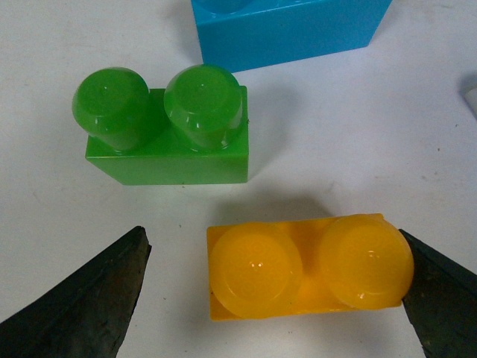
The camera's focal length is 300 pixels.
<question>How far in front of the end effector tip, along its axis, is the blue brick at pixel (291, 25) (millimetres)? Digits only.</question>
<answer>81</answer>
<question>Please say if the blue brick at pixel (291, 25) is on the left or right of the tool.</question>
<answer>right</answer>
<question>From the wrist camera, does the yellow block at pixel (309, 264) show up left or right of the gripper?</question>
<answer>right</answer>
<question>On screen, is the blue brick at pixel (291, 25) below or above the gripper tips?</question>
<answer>above</answer>
